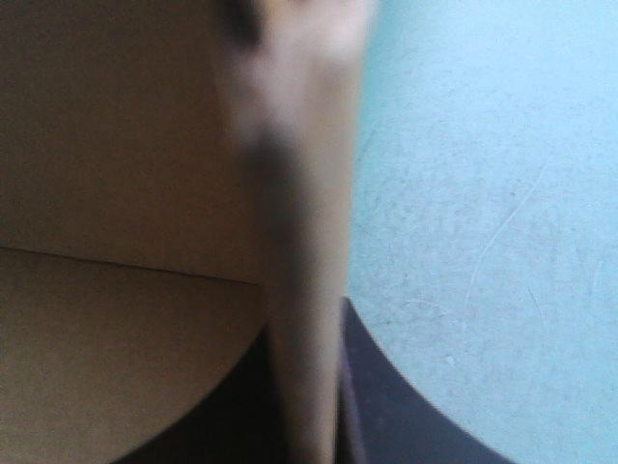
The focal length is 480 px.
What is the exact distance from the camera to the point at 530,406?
18.1cm

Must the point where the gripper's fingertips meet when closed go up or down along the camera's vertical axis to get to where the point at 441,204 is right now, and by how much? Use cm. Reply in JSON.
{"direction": "up", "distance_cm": 3.5}

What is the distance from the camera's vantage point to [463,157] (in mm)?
250

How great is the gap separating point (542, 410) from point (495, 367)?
0.021m

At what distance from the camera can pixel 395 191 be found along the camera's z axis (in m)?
0.241

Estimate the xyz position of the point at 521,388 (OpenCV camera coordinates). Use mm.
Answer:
(82, 69, 185)

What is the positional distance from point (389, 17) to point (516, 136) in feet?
0.401

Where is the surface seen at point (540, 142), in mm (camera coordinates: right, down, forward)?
(121, -35, 250)

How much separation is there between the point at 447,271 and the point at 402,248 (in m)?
0.022

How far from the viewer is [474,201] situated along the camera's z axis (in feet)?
0.769

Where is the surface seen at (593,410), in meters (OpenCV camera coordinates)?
(0.106, 0.075, 0.178)

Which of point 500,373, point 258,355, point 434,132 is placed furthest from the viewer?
point 434,132

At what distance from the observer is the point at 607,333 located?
7.60 inches

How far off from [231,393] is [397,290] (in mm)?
144

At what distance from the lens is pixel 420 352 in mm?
195

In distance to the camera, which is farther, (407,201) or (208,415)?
(407,201)

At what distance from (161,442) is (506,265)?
186 mm

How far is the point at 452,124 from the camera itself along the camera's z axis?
10.36 inches

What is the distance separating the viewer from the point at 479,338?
19.7 centimetres

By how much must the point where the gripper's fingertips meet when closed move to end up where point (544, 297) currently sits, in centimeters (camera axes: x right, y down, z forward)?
(9.9, 0.5, 8.2)

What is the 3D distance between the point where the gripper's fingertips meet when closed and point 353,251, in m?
0.105

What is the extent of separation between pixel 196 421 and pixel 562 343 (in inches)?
6.80

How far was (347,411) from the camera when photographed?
73 millimetres

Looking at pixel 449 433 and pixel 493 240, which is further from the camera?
pixel 493 240

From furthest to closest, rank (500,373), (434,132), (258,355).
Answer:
(434,132), (500,373), (258,355)

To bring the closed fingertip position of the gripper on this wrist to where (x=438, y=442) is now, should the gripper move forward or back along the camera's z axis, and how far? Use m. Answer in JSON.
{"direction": "back", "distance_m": 0.058}

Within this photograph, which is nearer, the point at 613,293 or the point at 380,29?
the point at 613,293
